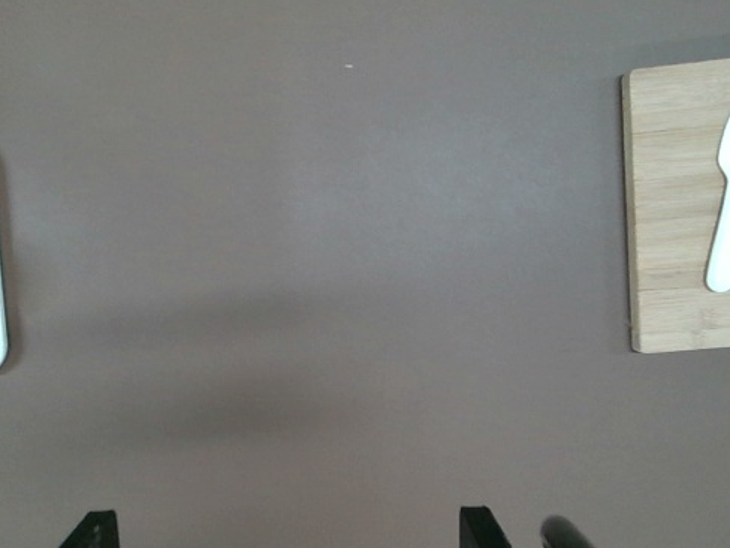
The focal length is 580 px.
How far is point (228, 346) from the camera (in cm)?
52.9
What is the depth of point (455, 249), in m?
0.509
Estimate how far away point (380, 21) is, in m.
0.490
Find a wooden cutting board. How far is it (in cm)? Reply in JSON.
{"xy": [676, 105], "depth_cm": 47.3}
